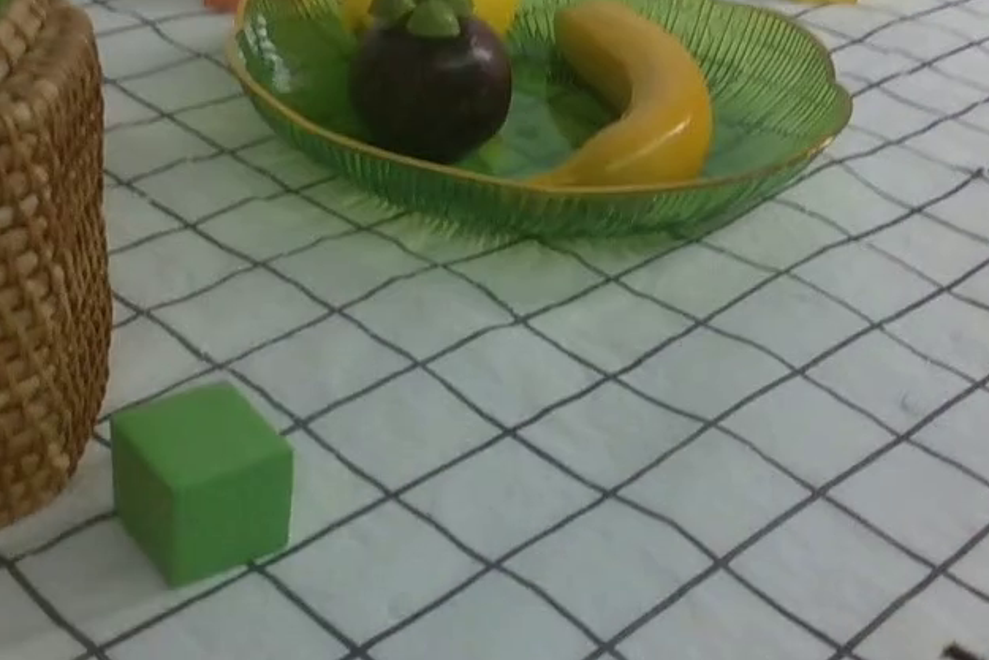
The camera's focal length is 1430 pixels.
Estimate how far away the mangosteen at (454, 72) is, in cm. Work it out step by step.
Real size ~ 6.1 cm
Endpoints: (361, 40), (512, 93)
Apparent size = sqrt((512 - 361)**2 + (93 - 40)**2) = 160 px
Depth = focal length * real size / apparent size = 1430 * 6.1 / 160 = 54.5 cm
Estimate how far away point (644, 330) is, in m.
0.477
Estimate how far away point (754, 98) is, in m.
0.615
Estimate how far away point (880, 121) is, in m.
0.633
